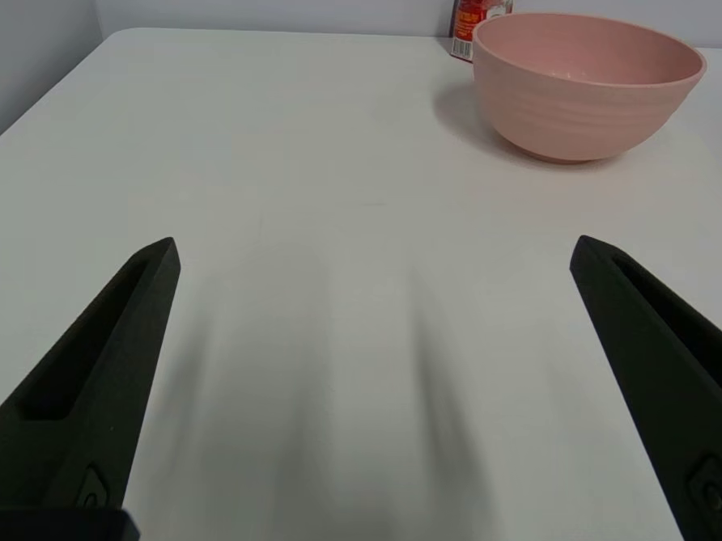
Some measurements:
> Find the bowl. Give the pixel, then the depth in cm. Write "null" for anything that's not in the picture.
[582, 89], 30.9 centimetres
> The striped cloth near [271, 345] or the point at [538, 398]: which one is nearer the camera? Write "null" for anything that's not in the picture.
null
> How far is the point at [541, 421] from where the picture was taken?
About 21.3 centimetres.
